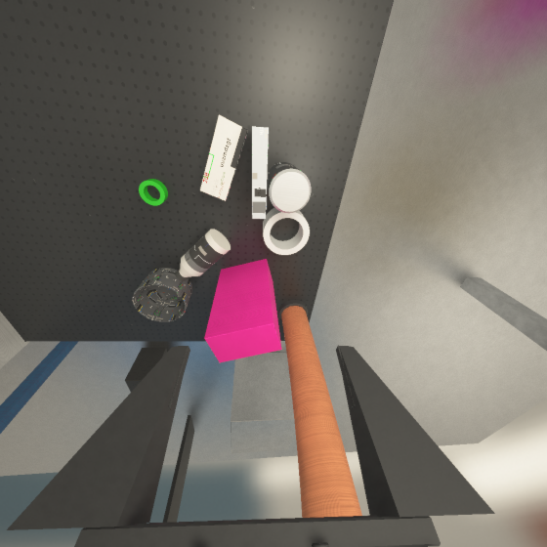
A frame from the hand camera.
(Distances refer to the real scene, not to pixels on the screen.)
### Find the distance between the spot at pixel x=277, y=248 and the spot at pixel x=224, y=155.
214 mm

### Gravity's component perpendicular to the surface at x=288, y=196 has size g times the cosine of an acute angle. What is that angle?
0 deg

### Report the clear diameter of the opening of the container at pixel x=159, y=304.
118 mm

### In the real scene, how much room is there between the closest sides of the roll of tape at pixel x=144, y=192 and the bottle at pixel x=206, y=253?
104 mm

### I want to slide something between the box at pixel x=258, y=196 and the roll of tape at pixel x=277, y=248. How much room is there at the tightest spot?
23 mm

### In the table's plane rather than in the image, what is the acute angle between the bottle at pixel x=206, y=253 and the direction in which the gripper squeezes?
42 deg

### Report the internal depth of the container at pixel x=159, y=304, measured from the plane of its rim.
72 mm

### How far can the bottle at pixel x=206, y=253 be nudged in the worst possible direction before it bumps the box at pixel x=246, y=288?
34 mm

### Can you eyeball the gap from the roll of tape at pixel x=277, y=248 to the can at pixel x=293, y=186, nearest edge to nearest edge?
14 mm

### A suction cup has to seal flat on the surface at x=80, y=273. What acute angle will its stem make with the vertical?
0 deg

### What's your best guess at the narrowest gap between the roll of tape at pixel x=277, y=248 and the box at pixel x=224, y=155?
95 mm

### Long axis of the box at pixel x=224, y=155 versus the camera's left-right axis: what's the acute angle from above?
66 deg

